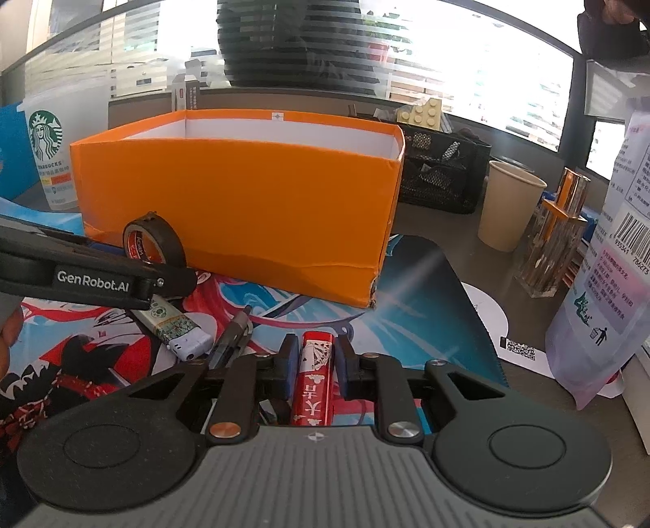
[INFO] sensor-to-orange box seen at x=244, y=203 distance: 18.5 centimetres
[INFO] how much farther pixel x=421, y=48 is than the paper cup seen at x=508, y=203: 8.3 centimetres
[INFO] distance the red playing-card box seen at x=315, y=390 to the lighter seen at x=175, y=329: 9.9 centimetres
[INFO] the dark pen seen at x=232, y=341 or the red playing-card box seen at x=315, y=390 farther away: The dark pen
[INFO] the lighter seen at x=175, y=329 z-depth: 16.7 centimetres
